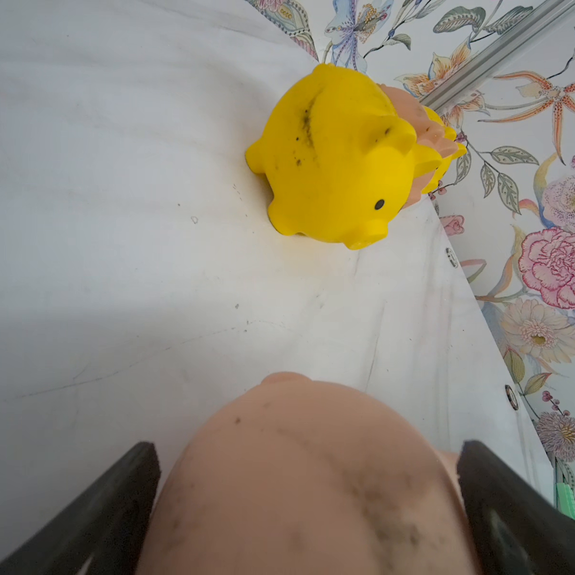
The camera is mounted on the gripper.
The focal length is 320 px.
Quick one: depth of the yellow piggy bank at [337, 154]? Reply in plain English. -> In this image, the depth of the yellow piggy bank at [337, 154] is roughly 18.9 cm.
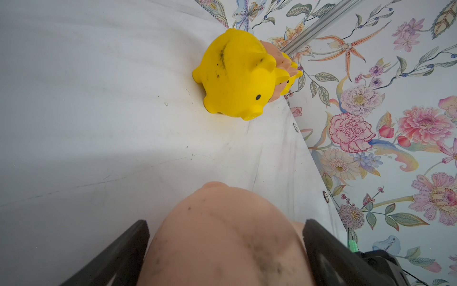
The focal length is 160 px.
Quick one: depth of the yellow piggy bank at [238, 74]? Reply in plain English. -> In this image, the depth of the yellow piggy bank at [238, 74] is roughly 18.9 cm.
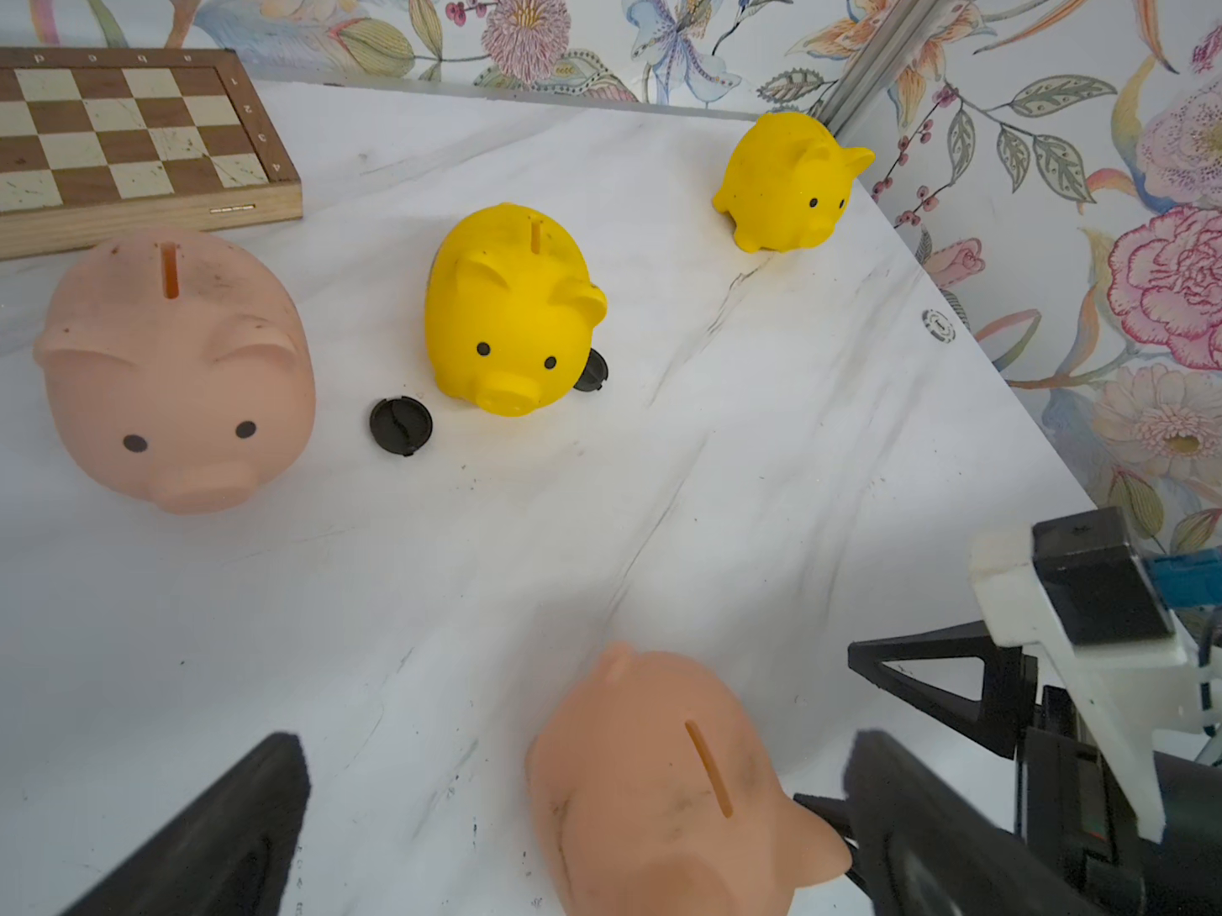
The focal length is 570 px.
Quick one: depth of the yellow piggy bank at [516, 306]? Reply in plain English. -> In this image, the depth of the yellow piggy bank at [516, 306] is roughly 28.8 cm.
